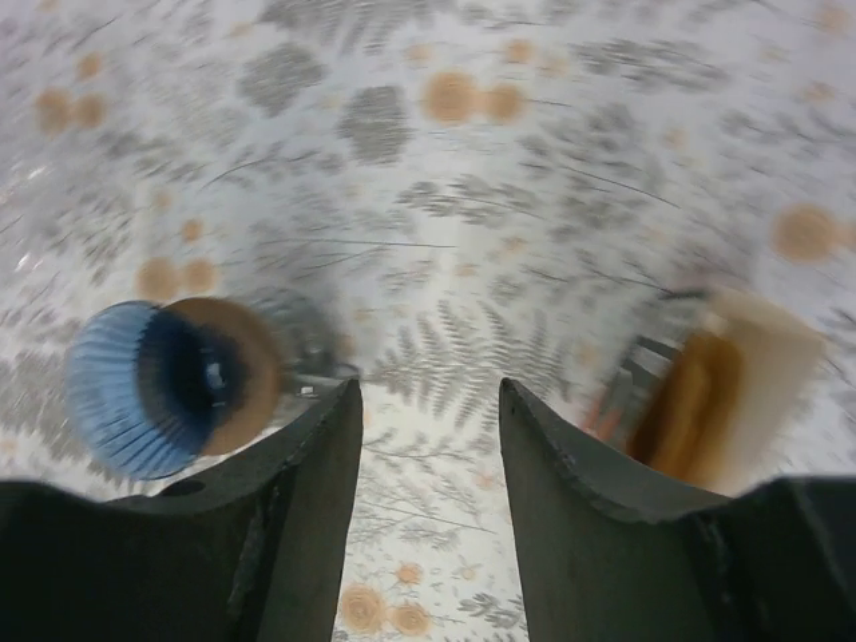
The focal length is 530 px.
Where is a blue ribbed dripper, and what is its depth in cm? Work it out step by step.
Pixel: (153, 381)
Opposite edges: (95, 453), (191, 325)
Span in pixels = sqrt((191 - 95)**2 + (453 - 325)**2) = 160 px
True span ~ 8.4 cm
Distance = focal length * true span / span in pixels = 530 * 8.4 / 160 = 27.8 cm
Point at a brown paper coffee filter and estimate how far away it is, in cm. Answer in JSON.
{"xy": [228, 317], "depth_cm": 31.7}
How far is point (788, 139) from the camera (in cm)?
34.4
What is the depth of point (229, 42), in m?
0.42
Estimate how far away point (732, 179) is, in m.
0.35
